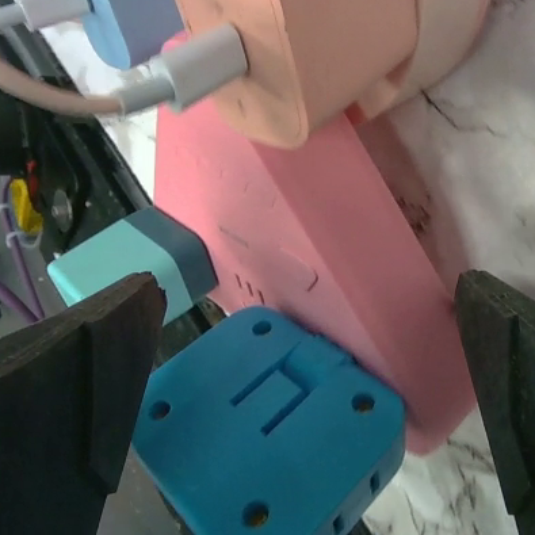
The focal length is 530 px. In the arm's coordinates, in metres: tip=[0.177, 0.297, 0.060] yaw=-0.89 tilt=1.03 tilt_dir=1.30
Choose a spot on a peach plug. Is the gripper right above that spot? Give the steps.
Peach plug: pixel (300, 20)
Where the gripper would land: (308, 282)
Gap right in the picture ≈ 0.038 m
Gap up in the picture ≈ 0.058 m
Picture right, in the arm's axes = (cos(yaw), sin(yaw)) = (cos(-0.89), sin(-0.89)) = (0.629, -0.777)
Picture up, in the arm's axes = (-sin(yaw), cos(yaw)) = (0.777, 0.629)
Move = gap right * picture right + gap up * picture up = 0.038 * (0.629, -0.777) + 0.058 * (0.777, 0.629) = (0.069, 0.007) m
Goal = tip + move = (0.177, 0.297) + (0.069, 0.007) = (0.246, 0.304) m
Distance to move = sqrt(0.069^2 + 0.007^2) = 0.069 m
Lined up (within 0.02 m)? 0.069 >= 0.02, so no
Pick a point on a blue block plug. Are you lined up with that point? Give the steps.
Blue block plug: pixel (272, 425)
Where the gripper would land: (308, 282)
Gap right in the picture ≈ 0.005 m (as if seen from straight overhead; perspective puts the point's pixel left of the landing spot)
Gap up in the picture ≈ -0.034 m
Picture right, in the arm's axes = (cos(yaw), sin(yaw)) = (cos(-0.89), sin(-0.89)) = (0.629, -0.777)
Picture up, in the arm's axes = (-sin(yaw), cos(yaw)) = (0.777, 0.629)
Move = gap right * picture right + gap up * picture up = 0.005 * (0.629, -0.777) + (-0.034) * (0.777, 0.629) = (-0.023, -0.025) m
Goal = tip + move = (0.177, 0.297) + (-0.023, -0.025) = (0.154, 0.272) m
Distance to move = sqrt((-0.023)^2 + (-0.025)^2) = 0.034 m
Lined up (within 0.02 m)? 0.034 >= 0.02, so no
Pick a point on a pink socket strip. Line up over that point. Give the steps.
Pink socket strip: pixel (300, 237)
Where the gripper would land: (308, 282)
Gap right in the picture ≈ 0.004 m
Gap up in the picture ≈ 0.014 m
Picture right, in the arm's axes = (cos(yaw), sin(yaw)) = (cos(-0.89), sin(-0.89)) = (0.629, -0.777)
Picture up, in the arm's axes = (-sin(yaw), cos(yaw)) = (0.777, 0.629)
Move = gap right * picture right + gap up * picture up = 0.004 * (0.629, -0.777) + 0.014 * (0.777, 0.629) = (0.013, 0.006) m
Goal = tip + move = (0.177, 0.297) + (0.013, 0.006) = (0.190, 0.303) m
Distance to move = sqrt(0.013^2 + 0.006^2) = 0.014 m
Lined up to begin with (within 0.02 m)? 0.014 < 0.02, so yes
